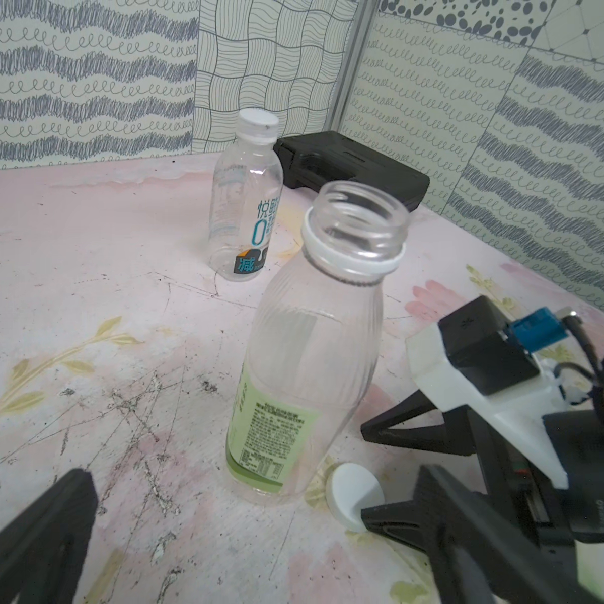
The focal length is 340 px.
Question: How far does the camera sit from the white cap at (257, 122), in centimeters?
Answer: 30.8 cm.

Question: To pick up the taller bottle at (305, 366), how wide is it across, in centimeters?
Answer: 5.8 cm.

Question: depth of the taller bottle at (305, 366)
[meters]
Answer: 0.146 m.

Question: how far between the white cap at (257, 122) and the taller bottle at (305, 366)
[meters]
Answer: 0.240 m.

